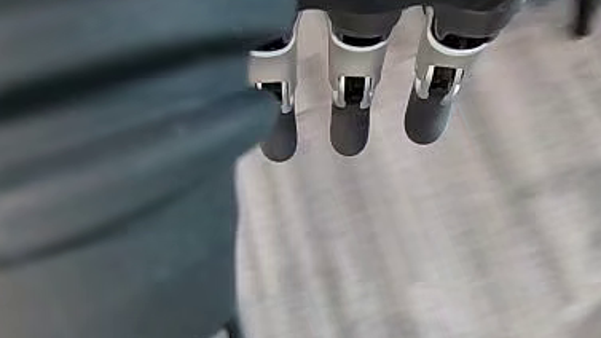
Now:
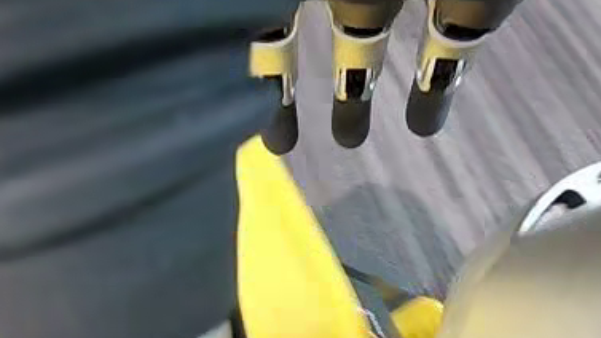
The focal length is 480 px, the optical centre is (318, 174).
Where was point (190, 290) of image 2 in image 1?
on the gripper
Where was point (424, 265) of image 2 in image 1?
out of view
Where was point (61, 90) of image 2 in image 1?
on the gripper
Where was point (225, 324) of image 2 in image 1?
on the gripper
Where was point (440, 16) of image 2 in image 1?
on the gripper
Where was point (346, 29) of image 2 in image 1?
on the gripper
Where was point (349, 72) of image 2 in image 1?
on the gripper
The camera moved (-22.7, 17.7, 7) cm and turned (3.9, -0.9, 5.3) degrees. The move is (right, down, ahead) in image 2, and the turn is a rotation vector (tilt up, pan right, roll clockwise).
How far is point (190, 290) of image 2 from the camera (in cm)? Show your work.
In image 1: it moves with the camera, so can't triangulate
Estimated depth ≈ 6.2 cm
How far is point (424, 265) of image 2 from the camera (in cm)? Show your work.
In image 1: out of view, so can't triangulate
Estimated depth ≈ 59.9 cm
